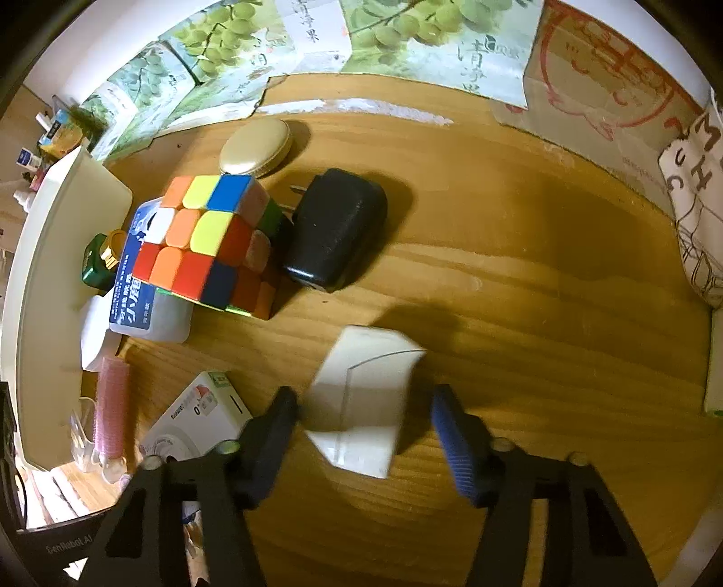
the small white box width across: 39 mm
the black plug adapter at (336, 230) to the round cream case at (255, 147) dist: 97 mm
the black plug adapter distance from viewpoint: 118 mm
